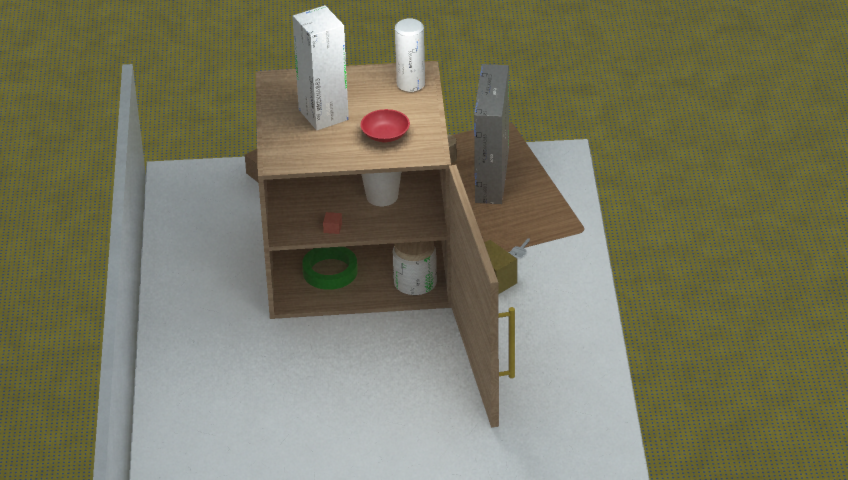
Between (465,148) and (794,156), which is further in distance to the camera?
(794,156)

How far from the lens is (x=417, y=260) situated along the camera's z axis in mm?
4489

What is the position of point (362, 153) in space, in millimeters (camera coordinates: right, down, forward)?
(-110, -155, 4348)

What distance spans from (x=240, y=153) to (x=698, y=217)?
3.981 ft

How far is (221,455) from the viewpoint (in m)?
4.241

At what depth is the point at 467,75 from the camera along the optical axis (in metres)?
6.620

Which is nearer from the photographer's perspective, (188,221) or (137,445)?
(137,445)

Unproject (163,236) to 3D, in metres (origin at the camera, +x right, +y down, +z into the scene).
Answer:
(-0.507, -0.007, 4.714)

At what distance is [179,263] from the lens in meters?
4.650

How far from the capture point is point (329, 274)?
4599mm

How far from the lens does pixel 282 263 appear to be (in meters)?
4.627

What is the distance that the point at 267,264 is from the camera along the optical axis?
443.3cm

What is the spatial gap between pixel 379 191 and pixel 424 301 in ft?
0.758

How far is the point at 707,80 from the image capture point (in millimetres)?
6578

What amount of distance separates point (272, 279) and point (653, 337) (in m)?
1.507

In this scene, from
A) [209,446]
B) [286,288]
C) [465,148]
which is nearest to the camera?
[209,446]

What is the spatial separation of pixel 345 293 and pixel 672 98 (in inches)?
85.78

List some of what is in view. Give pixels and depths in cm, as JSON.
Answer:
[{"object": "bowl", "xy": [385, 125], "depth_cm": 440.4}]
